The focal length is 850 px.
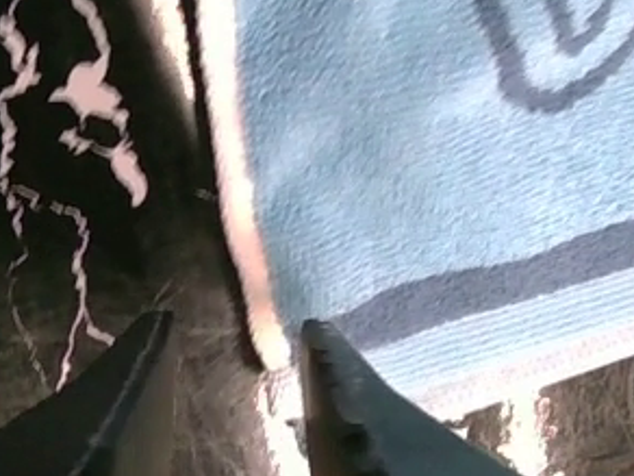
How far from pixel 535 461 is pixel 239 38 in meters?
0.137

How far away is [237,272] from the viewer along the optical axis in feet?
0.527

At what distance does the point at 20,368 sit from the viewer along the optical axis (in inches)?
6.03

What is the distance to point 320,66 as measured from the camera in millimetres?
143

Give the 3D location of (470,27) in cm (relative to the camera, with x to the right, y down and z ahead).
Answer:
(2.5, -3.5, 14.4)

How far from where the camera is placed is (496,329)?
181mm

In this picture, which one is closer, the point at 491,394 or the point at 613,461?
the point at 491,394

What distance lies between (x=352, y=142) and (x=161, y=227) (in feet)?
0.122

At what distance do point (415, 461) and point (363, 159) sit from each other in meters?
0.077

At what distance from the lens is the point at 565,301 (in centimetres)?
18.2

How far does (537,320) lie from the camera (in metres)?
0.182

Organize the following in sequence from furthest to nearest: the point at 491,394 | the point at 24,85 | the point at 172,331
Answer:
the point at 491,394 > the point at 172,331 > the point at 24,85

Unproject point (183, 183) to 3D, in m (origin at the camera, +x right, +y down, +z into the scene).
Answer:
(-0.024, -0.010, 0.148)

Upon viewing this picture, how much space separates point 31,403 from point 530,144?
10.6cm

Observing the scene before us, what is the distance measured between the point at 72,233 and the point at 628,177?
0.351ft

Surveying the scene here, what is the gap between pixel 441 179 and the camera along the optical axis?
0.525 ft

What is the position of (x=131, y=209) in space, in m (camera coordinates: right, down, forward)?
(-0.033, -0.005, 0.147)

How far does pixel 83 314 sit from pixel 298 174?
0.153ft

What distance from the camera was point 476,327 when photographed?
0.179 meters

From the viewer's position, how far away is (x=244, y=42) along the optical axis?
136 millimetres

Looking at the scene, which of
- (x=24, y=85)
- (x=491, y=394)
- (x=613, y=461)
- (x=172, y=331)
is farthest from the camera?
(x=613, y=461)

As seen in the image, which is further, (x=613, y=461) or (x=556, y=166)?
(x=613, y=461)

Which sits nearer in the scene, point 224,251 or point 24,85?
point 24,85
